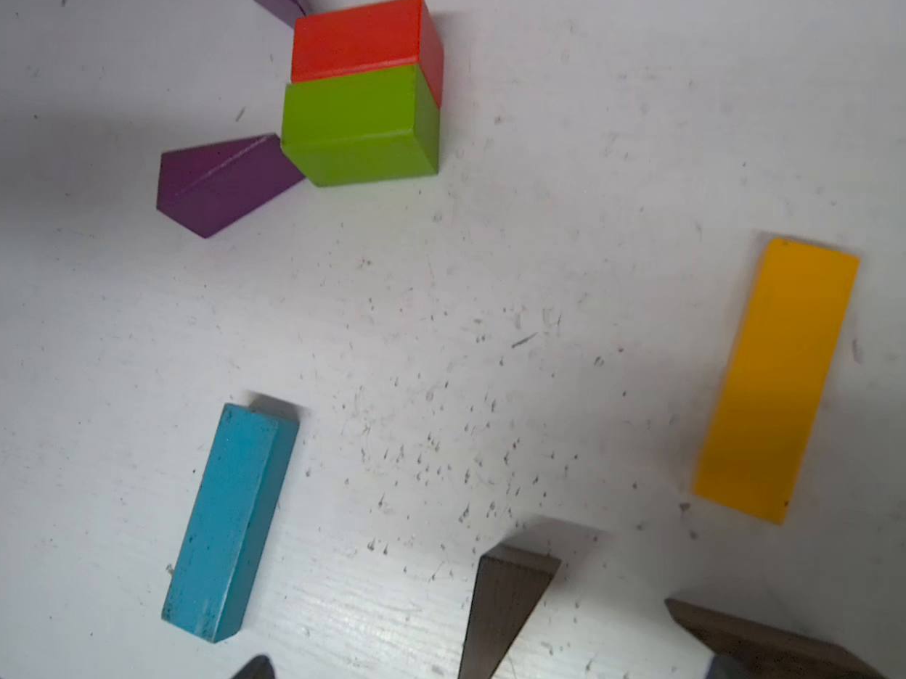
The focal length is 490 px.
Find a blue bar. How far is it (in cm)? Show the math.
Position in the image: (255, 439)
Edges: (192, 513), (266, 535)
Apparent size = √((266 - 192)² + (535 - 513)²) = 77 px
Physical size ≈ 3.3 cm
Depth = focal length × physical size / apparent size = 490 × 3.3 / 77 = 21.0 cm
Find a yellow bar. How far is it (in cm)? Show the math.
Position in the image: (777, 373)
Edges: (735, 509), (816, 247)
Apparent size = √((816 - 735)² + (509 - 247)²) = 274 px
Physical size ≈ 8.9 cm
Depth = focal length × physical size / apparent size = 490 × 8.9 / 274 = 15.9 cm
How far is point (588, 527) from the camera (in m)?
0.189
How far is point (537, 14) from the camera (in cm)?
22.2
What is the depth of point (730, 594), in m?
0.175
